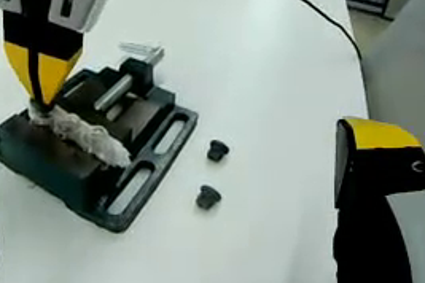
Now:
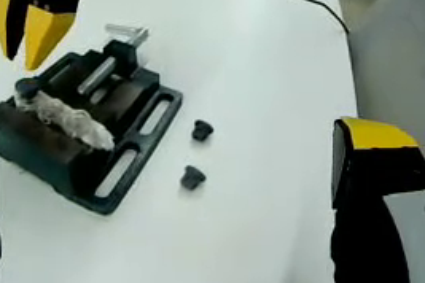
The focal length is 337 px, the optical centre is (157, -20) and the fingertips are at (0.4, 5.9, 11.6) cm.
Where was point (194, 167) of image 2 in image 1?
[210, 187]
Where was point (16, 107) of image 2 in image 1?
[30, 120]
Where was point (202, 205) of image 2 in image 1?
[216, 223]
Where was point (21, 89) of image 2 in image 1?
[36, 102]
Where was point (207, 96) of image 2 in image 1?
[222, 116]
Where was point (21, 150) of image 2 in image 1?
[32, 163]
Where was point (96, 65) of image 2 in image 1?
[112, 83]
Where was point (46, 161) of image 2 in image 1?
[60, 176]
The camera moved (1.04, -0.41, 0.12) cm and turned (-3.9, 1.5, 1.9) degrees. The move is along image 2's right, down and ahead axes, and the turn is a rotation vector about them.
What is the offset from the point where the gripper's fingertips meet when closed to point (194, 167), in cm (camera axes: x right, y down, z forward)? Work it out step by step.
Same point in image 1: (210, 187)
Lens distortion: too large to triangulate
Depth ≈ 23.3 cm
Right of the camera ≈ 2.9 cm
Down from the camera ≈ 14.7 cm
Offset = (right, down, depth) − fingertips = (2.9, 14.7, 23.3) − (0.4, 5.9, 11.6) = (2.5, 8.8, 11.7) cm
Between the fingers? no
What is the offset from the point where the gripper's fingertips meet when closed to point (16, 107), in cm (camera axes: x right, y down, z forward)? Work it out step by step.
Same point in image 1: (30, 120)
Lens distortion: too large to triangulate
Depth ≈ 22.9 cm
Right of the camera ≈ -10.8 cm
Down from the camera ≈ 9.7 cm
Offset = (right, down, depth) − fingertips = (-10.8, 9.7, 22.9) − (0.4, 5.9, 11.6) = (-11.2, 3.8, 11.3) cm
Between the fingers? no
